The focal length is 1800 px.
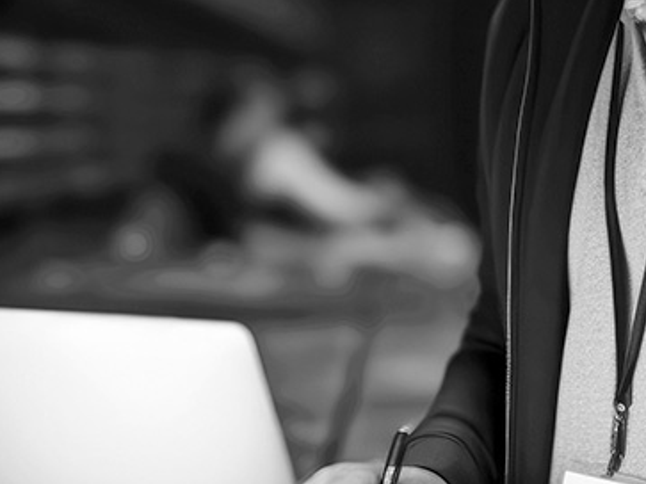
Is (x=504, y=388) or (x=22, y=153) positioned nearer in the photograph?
(x=504, y=388)

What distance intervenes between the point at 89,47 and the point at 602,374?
20.5 ft

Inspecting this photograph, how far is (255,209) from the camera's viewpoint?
19.7 ft

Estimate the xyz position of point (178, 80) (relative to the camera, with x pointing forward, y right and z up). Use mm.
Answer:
(9651, -775, 866)

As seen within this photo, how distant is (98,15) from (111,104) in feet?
2.96

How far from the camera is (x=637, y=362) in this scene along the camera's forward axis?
157cm

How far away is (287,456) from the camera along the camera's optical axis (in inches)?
44.3

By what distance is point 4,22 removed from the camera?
6.11m

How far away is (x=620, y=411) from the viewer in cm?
156

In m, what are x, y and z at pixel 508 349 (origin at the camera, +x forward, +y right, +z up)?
(1.72, 0.18, -0.10)

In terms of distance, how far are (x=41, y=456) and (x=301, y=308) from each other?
9.55ft

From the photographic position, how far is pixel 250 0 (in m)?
9.64

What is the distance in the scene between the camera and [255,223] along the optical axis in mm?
5887

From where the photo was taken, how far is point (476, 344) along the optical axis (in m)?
1.82

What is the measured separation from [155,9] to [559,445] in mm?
6400

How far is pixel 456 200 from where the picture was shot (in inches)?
407

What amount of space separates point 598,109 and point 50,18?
5203 mm

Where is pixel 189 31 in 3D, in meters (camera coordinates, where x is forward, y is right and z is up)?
(9.62, -0.72, 1.13)

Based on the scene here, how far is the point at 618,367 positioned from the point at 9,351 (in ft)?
1.95
